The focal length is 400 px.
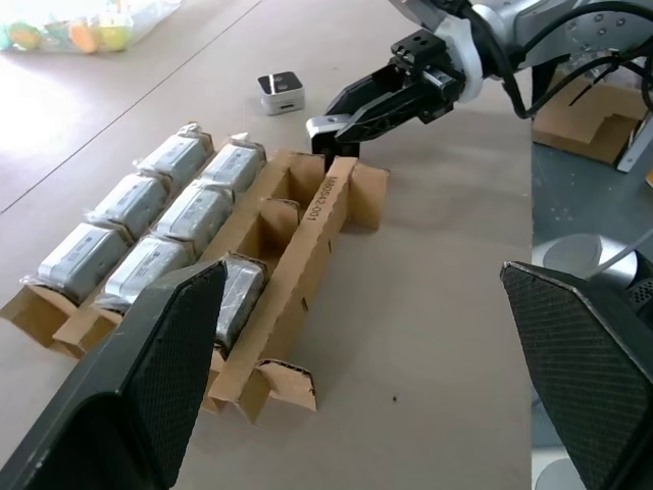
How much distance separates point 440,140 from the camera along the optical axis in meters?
0.352

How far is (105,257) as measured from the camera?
0.223m

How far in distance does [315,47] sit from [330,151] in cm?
22.4

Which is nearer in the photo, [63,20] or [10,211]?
[10,211]

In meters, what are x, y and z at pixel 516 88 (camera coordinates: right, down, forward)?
(0.141, -0.120, 0.296)

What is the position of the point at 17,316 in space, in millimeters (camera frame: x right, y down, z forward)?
(-163, 36, 207)

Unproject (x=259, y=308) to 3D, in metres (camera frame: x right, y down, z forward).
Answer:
(-0.034, 0.031, 0.203)

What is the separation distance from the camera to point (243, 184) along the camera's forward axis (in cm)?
25.9

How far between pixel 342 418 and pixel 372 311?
0.213 ft

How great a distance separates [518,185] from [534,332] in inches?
10.04

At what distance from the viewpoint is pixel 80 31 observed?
0.439 m

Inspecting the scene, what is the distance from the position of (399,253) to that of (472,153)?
0.435 ft

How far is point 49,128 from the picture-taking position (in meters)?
0.360

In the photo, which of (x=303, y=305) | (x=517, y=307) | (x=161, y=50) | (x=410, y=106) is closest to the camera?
(x=517, y=307)

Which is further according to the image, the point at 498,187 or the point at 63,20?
the point at 63,20

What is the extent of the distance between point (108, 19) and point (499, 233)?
456 mm

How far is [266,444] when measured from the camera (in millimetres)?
186

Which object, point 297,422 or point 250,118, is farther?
point 250,118

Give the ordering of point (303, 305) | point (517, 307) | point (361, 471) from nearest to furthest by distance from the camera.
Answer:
point (517, 307), point (361, 471), point (303, 305)

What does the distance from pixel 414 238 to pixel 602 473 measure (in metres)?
0.217

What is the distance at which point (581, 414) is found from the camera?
0.235 ft

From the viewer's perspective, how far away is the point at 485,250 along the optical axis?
269 millimetres

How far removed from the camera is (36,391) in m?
0.203
